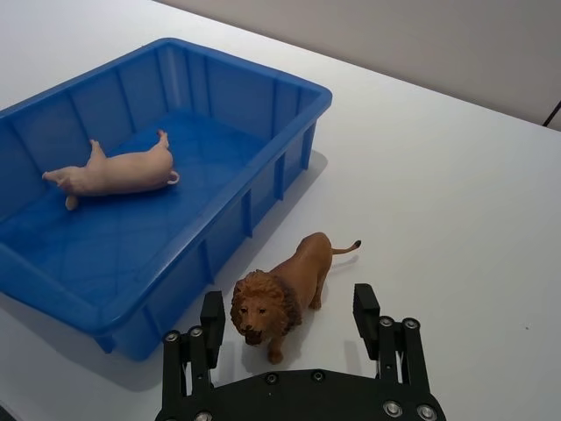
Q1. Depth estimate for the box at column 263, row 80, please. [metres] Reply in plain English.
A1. Along the camera's viewing axis, the box at column 263, row 80 is 0.297 metres out.

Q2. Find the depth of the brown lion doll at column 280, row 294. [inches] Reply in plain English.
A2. In this image, the depth of the brown lion doll at column 280, row 294 is roughly 6.3 inches.

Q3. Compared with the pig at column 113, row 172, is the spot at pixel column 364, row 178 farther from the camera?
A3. yep

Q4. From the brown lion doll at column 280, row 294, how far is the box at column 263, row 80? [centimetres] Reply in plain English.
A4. The brown lion doll at column 280, row 294 and the box at column 263, row 80 sit about 20.5 centimetres from each other.

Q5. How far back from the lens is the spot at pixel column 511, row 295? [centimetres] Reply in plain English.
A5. In camera coordinates, the spot at pixel column 511, row 295 has a depth of 24.4 centimetres.

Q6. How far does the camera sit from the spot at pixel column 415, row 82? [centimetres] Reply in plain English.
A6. From the lens, the spot at pixel column 415, row 82 is about 45.6 centimetres away.

